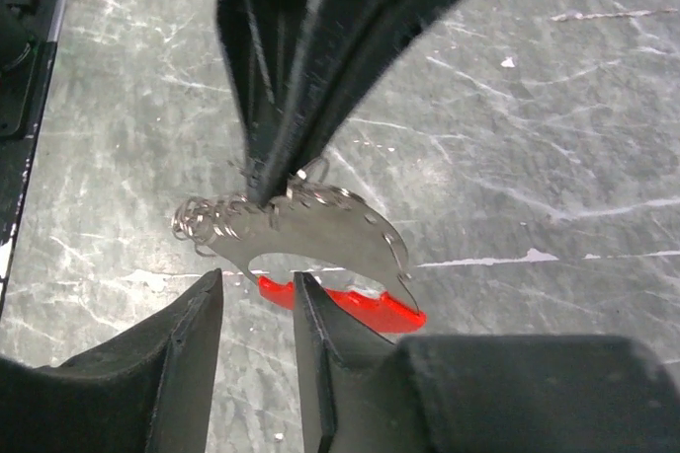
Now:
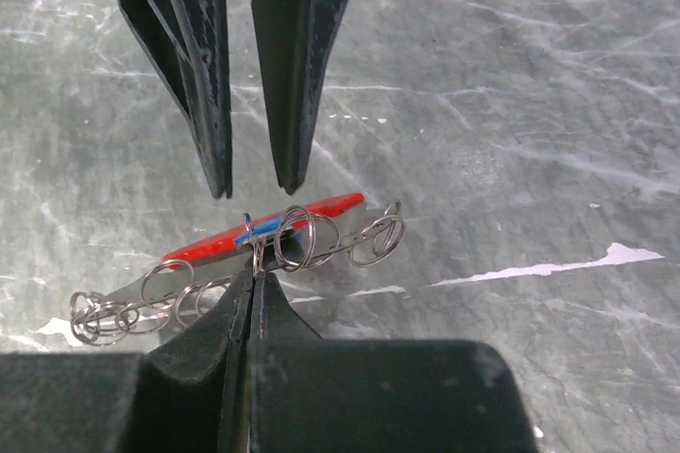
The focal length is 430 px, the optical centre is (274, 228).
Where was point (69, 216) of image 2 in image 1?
[147, 193]
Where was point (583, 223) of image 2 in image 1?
[515, 234]
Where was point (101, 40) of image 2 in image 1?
[169, 52]
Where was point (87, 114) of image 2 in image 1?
[159, 113]
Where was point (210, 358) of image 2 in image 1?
on the gripper
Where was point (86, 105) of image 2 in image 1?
[158, 105]
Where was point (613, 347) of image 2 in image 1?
[524, 311]
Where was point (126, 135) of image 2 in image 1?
[193, 135]
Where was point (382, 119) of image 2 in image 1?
[391, 149]
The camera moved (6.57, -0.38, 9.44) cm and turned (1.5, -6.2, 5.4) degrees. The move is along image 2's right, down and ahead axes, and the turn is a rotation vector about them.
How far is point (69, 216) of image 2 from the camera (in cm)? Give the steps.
Match in image 1: (147, 193)
Lens distortion: small
Corrected for the turn = (147, 193) rotated by (-1.5, 6.2, -5.4) degrees = (194, 215)
Shift in x = 194 − 69 = 125 px
Pixels from centre = 194 − 274 = -80 px
Depth = (focal length × move right − pixels from centre × move ahead) ÷ shift = (430 × 6.57 − (-80) × 9.44) ÷ 125 = (2825.1 − (-755.2)) ÷ 125 = 3580.3 ÷ 125 = 28.6 cm
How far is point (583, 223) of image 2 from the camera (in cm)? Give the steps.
Match in image 1: (515, 234)
Lens distortion: small
Corrected for the turn = (515, 234) rotated by (-1.5, 6.2, -5.4) degrees = (580, 219)
Shift in y = 219 − 223 = -4 px, too small to triangulate
Depth ≈ 20.6 cm
